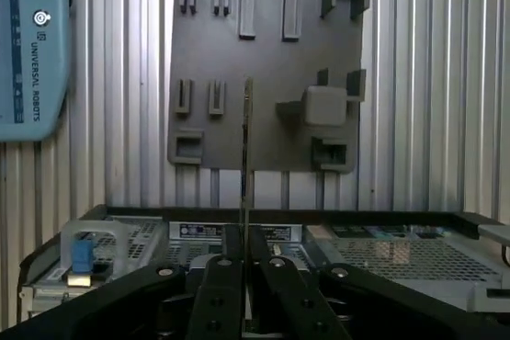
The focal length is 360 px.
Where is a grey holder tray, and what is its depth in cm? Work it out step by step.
Pixel: (284, 29)
Opposite edges: (171, 67), (365, 75)
Span in pixels = sqrt((365 - 171)**2 + (75 - 67)**2) = 194 px
Physical span ~ 20.2 cm
Depth = focal length * physical span / span in pixels = 360 * 20.2 / 194 = 37.5 cm
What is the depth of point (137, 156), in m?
0.404
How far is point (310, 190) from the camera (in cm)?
40.7
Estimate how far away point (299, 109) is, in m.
0.354
